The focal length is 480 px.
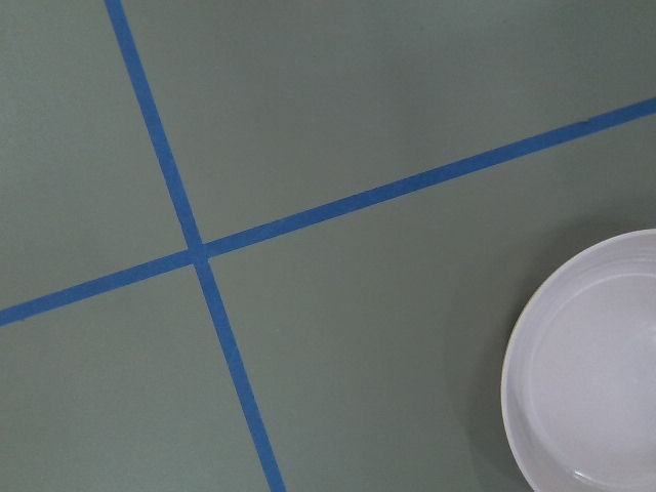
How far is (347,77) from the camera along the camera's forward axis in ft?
1.041

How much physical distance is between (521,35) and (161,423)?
1.172 feet

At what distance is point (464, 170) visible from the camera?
32.0cm

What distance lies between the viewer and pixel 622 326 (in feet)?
1.047

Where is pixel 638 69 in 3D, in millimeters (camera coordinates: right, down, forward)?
(208, -120, 318)

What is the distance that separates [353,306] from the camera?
1.059ft

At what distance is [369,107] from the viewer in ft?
1.043

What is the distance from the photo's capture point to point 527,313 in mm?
300

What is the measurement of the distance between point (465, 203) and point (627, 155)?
0.114m

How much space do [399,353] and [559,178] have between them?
159 millimetres

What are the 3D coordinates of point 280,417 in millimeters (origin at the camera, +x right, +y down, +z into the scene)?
(-33, 116, 325)

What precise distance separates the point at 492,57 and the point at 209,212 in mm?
216

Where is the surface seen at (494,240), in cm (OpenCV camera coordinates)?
(11.2, -0.5, 32.1)

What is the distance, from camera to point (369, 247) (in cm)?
32.1

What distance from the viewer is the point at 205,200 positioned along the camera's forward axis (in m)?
0.320

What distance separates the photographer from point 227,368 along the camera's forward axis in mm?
324

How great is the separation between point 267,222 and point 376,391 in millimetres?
137

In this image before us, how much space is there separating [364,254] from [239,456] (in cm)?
16.3
